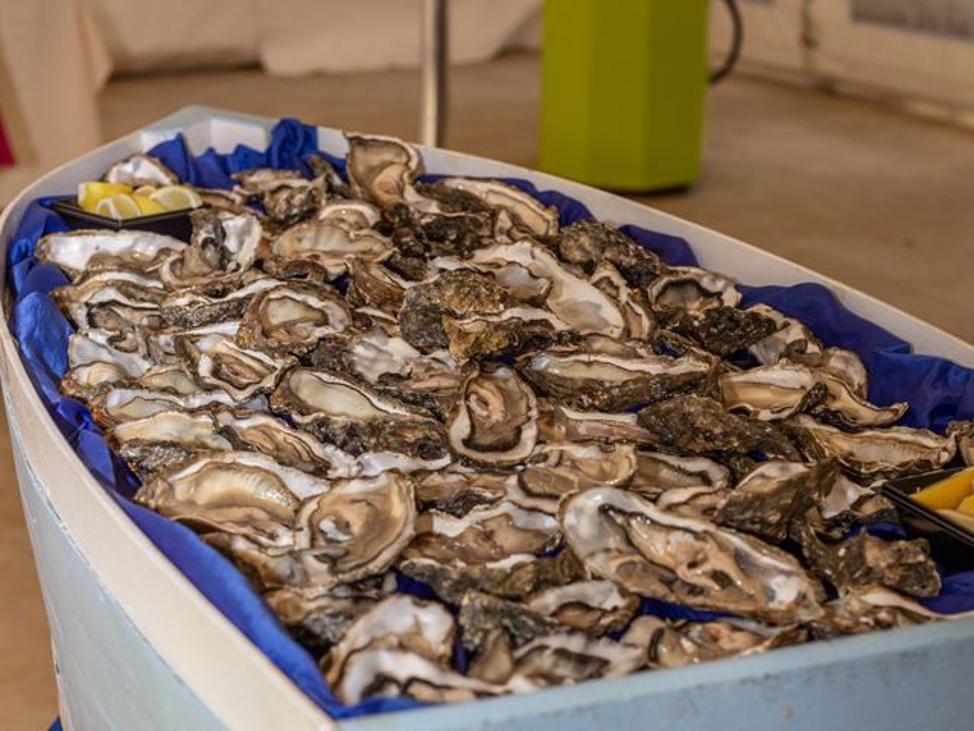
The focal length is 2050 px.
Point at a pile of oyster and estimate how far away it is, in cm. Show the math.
Position in the image: (486, 433)
Opposite edges: (60, 303), (935, 570)
Span in pixels = sqrt((935 - 60)^2 + (570 - 303)^2) = 915 px
Real span ≈ 47.3 cm
Distance = focal length * real span / span in pixels = 2050 * 47.3 / 915 = 106.0 cm
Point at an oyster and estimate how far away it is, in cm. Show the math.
Position in the image: (685, 558)
Opposite edges: (560, 515), (819, 606)
Span in pixels = sqrt((819 - 560)^2 + (606 - 515)^2) = 275 px
Real span ≈ 12.5 cm
Distance = focal length * real span / span in pixels = 2050 * 12.5 / 275 = 93.2 cm
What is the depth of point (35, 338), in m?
1.217
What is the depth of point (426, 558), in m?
0.934
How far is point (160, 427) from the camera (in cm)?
107.9
